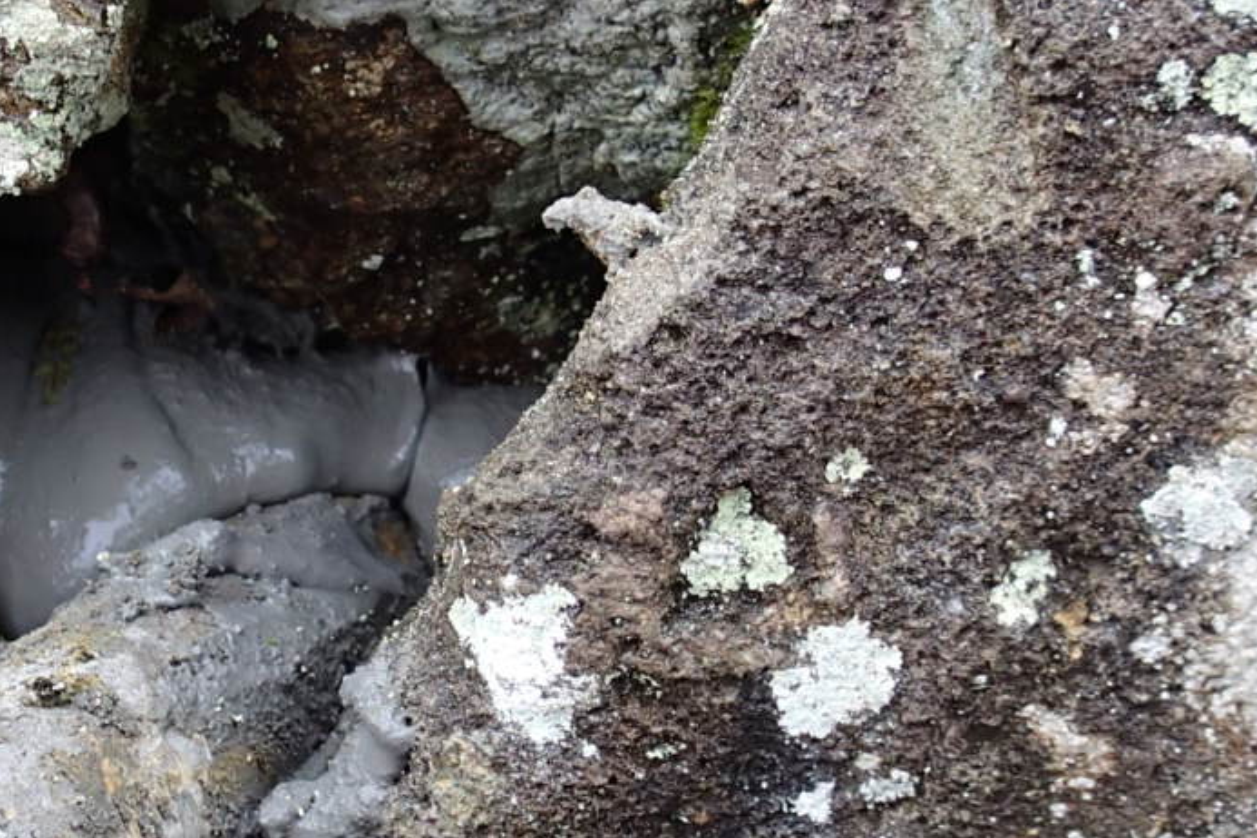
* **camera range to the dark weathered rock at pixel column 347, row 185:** 14 inches
